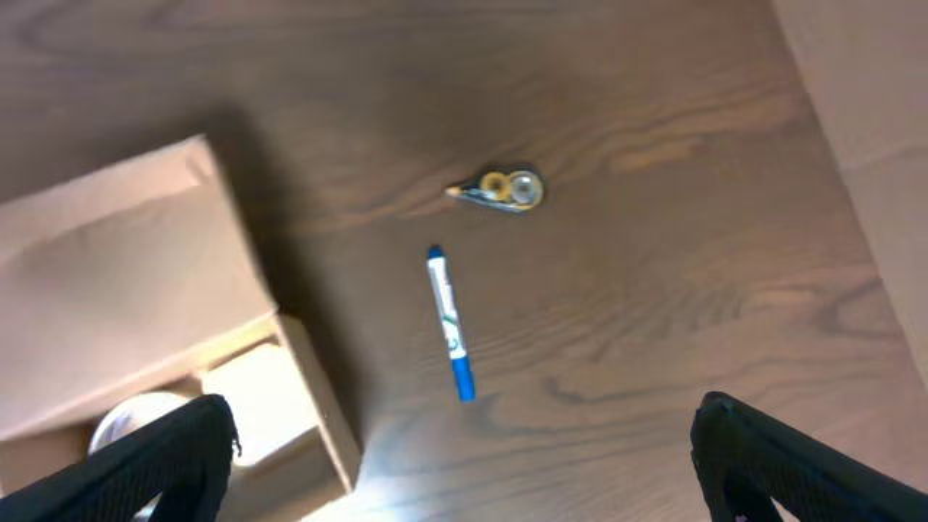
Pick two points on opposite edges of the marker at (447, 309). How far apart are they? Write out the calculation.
Physical span ≈ 14.7 cm
Edge pixels: (433, 245), (468, 401)
Apparent span = √((468 - 433)² + (401 - 245)²) = 160 px
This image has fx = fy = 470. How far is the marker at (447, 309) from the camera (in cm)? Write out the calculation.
Distance from the camera = focal length × physical span / apparent span = 470 × 14.7 / 160 = 43.2 cm
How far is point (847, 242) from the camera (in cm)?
51.8
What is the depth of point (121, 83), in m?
0.438
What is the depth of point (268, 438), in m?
0.378
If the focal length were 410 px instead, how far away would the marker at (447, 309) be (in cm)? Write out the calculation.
Distance from the camera = focal length × physical span / apparent span = 410 × 14.7 / 160 = 37.7 cm
